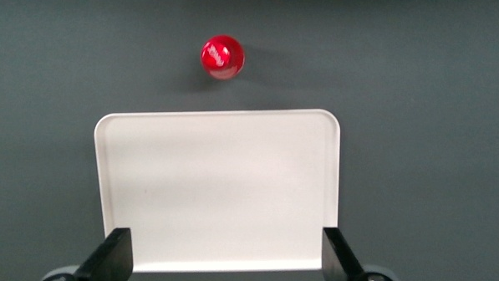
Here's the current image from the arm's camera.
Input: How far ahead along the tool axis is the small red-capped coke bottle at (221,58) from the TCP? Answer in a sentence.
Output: The fingertips would draw level with the small red-capped coke bottle at (221,58) after a forward move of 173 millimeters.
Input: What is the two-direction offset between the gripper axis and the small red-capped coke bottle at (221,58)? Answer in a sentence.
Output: In the tool frame, pointing the fingers straight at the small red-capped coke bottle at (221,58) calls for a shift of 13 millimeters left and 95 millimeters up.
